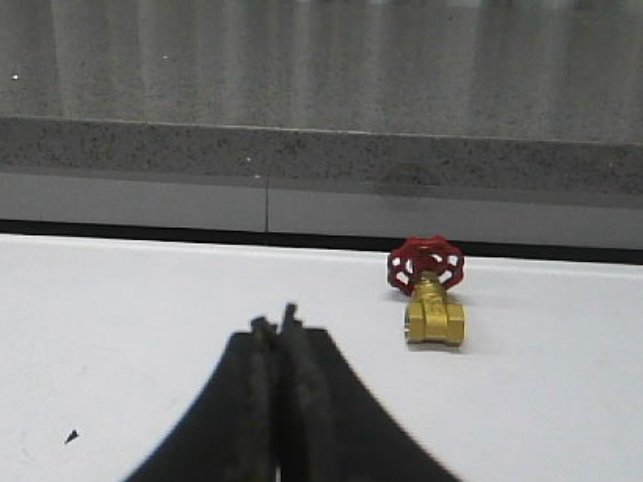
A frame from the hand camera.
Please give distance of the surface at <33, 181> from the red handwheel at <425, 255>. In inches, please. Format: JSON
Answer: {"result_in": 12.0}
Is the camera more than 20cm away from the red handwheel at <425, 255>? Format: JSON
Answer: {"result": true}
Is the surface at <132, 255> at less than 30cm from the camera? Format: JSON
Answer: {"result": false}
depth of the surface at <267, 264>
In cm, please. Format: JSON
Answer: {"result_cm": 57.6}
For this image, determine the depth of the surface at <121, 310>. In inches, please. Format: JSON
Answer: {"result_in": 20.1}
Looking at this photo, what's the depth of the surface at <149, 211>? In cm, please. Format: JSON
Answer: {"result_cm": 60.1}
